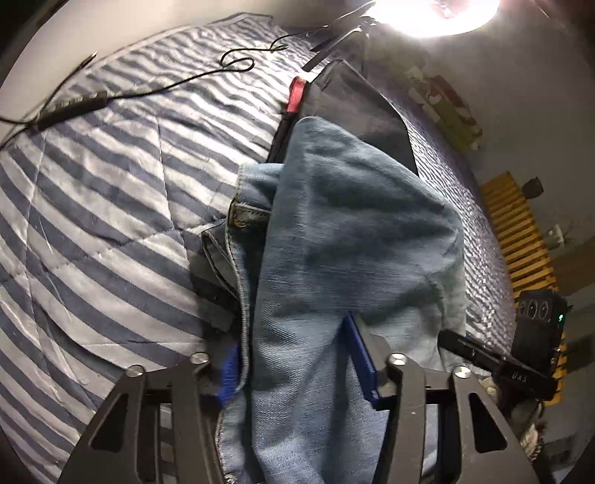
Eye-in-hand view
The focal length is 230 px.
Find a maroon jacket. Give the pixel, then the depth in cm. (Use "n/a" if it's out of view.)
n/a

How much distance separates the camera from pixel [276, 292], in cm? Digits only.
10.1

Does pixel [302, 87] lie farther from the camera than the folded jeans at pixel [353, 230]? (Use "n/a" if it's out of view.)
yes

